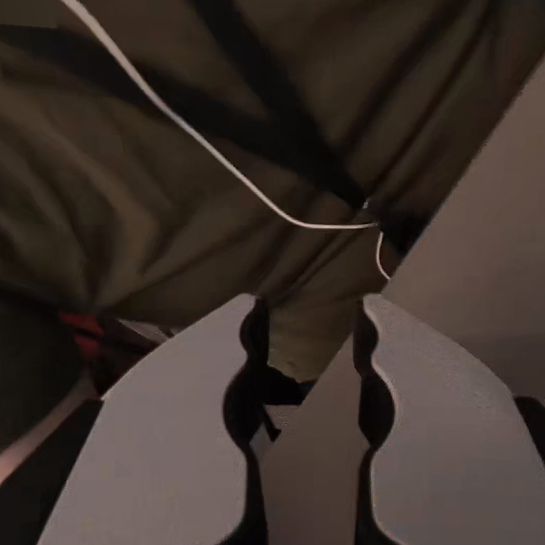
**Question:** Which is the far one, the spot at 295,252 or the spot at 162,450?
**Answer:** spot at 295,252

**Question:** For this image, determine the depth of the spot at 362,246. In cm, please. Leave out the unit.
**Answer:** 32.6

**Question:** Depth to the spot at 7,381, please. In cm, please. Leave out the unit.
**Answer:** 26.5

